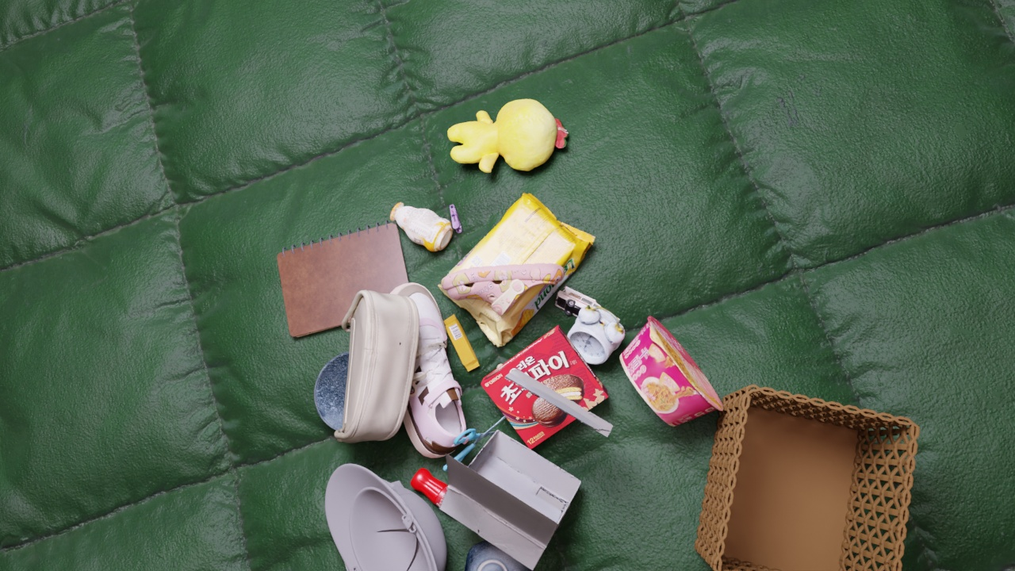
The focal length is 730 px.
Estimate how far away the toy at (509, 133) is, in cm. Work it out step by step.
Edges: (451, 157), (560, 123)
Actual size across the line of sight ≈ 20.0 cm
Size in the image = √((560 − 451)² + (157 − 123)²) = 114 px
Distance from the camera = focal length × actual size / size in the image = 730 × 20.0 / 114 = 128.1 cm
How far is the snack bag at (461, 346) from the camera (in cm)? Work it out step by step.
Edges: (448, 317), (473, 369)
Actual size across the line of sight ≈ 10.0 cm
Size in the image = √((473 − 448)² + (369 − 317)²) = 58 px
Distance from the camera = focal length × actual size / size in the image = 730 × 10.0 / 58 = 125.9 cm
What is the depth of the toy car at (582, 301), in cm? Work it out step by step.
Edges: (559, 289), (609, 312)
Actual size across the line of sight ≈ 9.2 cm
Size in the image = √((609 − 559)² + (312 − 289)²) = 55 px
Distance from the camera = focal length × actual size / size in the image = 730 × 9.2 / 55 = 122.1 cm
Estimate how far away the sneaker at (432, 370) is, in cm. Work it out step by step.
Edges: (414, 283), (440, 457)
Actual size across the line of sight ≈ 28.4 cm
Size in the image = √((440 − 414)² + (457 − 283)²) = 176 px
Distance from the camera = focal length × actual size / size in the image = 730 × 28.4 / 176 = 117.8 cm
